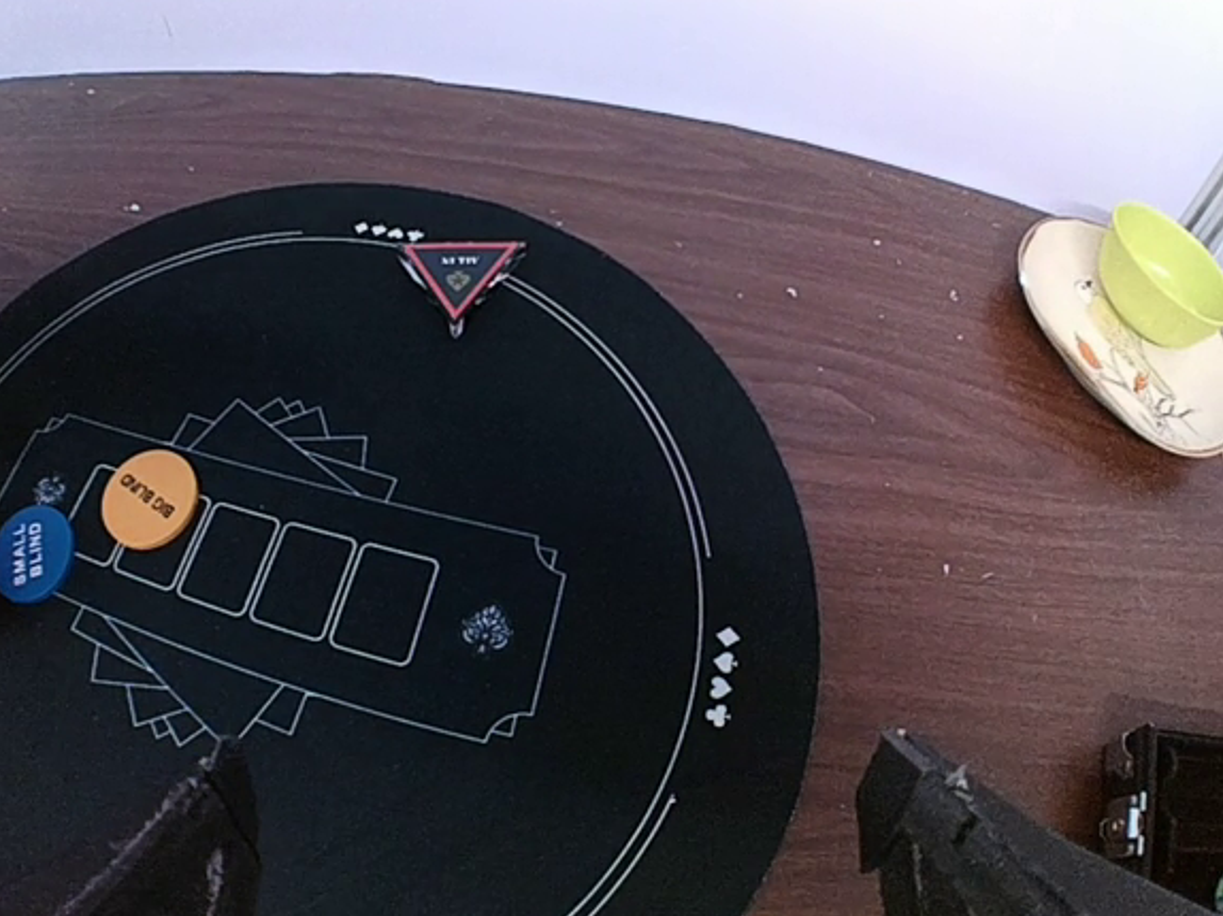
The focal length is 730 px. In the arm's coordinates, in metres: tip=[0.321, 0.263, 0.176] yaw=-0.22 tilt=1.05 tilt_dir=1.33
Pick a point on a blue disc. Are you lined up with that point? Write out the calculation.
Blue disc: at (35, 544)
Spot straight below the gripper: (553, 839)
Error right in the image ≈ -0.236 m
Error up in the image ≈ 0.100 m
Image right, in the arm's axes = (cos(yaw), sin(yaw)) = (cos(-0.22), sin(-0.22)) = (0.976, -0.218)
Image up, in the arm's axes = (-sin(yaw), cos(yaw)) = (0.218, 0.976)
Move = error right · image right + error up · image up = -0.236 · (0.976, -0.218) + 0.100 · (0.218, 0.976) = (-0.209, 0.149) m
New position = tip + move = (0.321, 0.263) + (-0.209, 0.149) = (0.112, 0.412) m
Distance to move = √((-0.209)² + 0.149²) = 0.257 m
Lined up (within 0.02 m)? 0.257 ≥ 0.02, so no
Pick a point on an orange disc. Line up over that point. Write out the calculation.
Orange disc: at (152, 491)
Spot straight below the gripper: (553, 839)
Error right in the image ≈ -0.178 m
Error up in the image ≈ 0.131 m
Image right, in the arm's axes = (cos(yaw), sin(yaw)) = (cos(-0.22), sin(-0.22)) = (0.976, -0.218)
Image up, in the arm's axes = (-sin(yaw), cos(yaw)) = (0.218, 0.976)
Move = error right · image right + error up · image up = -0.178 · (0.976, -0.218) + 0.131 · (0.218, 0.976) = (-0.145, 0.167) m
New position = tip + move = (0.321, 0.263) + (-0.145, 0.167) = (0.176, 0.430) m
Distance to move = √((-0.145)² + 0.167²) = 0.221 m
Already lined up (within 0.02 m)? 0.221 ≥ 0.02, so no
